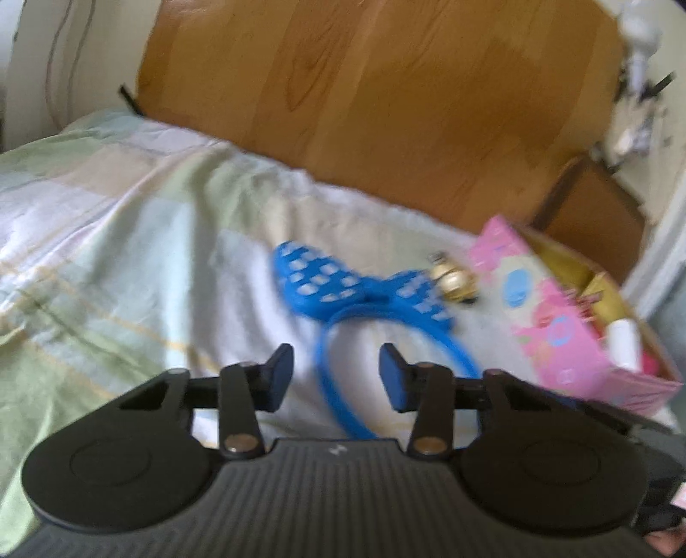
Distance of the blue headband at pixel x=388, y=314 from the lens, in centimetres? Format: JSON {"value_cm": 24.4}
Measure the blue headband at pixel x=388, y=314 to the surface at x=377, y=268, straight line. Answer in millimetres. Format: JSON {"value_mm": 72}
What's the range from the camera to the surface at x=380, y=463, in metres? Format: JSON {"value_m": 0.056}
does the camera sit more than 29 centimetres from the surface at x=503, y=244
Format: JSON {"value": true}
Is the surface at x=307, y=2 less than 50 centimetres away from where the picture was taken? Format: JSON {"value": true}
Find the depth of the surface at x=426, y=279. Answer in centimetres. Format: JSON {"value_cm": 29.0}
